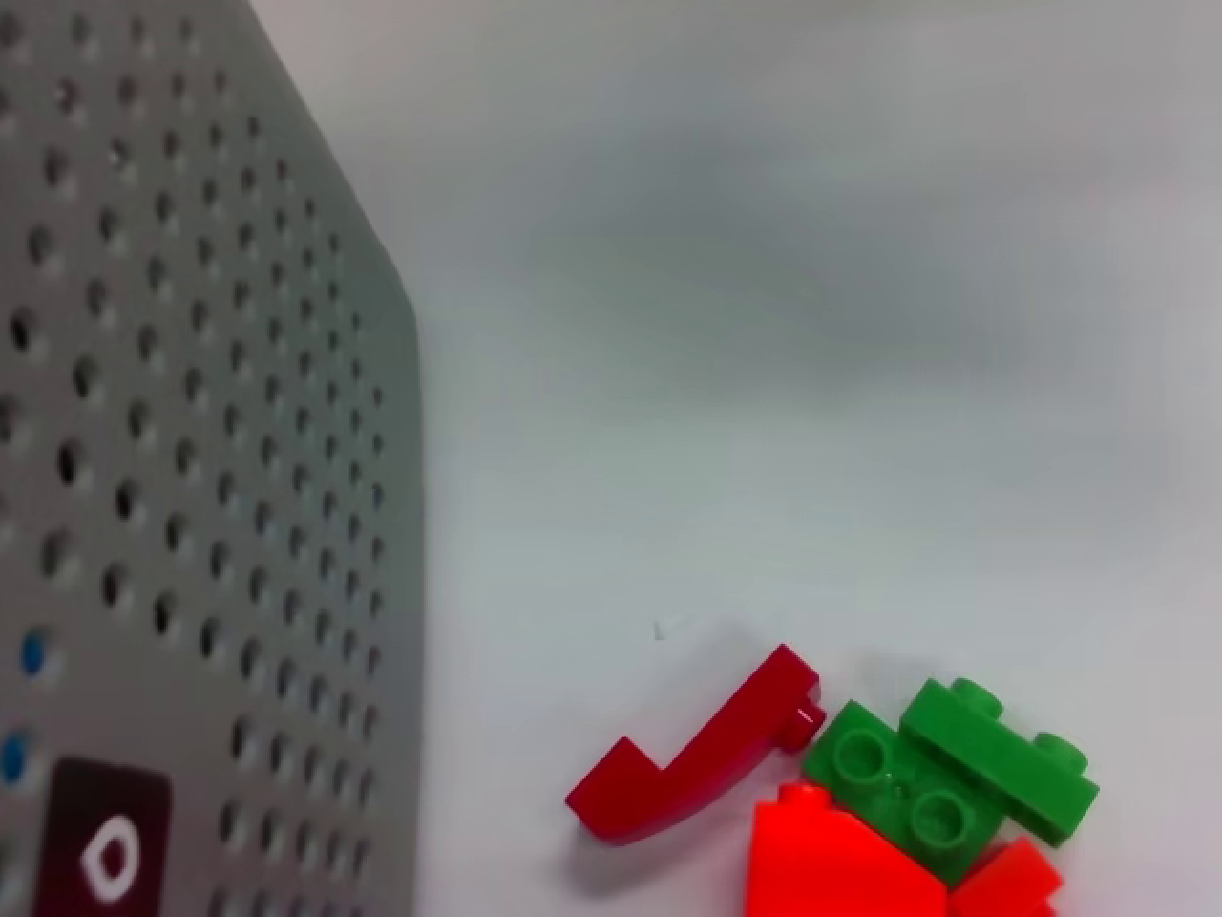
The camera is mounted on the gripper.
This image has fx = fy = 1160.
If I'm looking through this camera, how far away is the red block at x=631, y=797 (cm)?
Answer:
20.3
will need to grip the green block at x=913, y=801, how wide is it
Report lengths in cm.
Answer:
1.5
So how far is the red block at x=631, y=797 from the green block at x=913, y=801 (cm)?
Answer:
4.7
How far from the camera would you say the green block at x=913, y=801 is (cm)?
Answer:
19.5
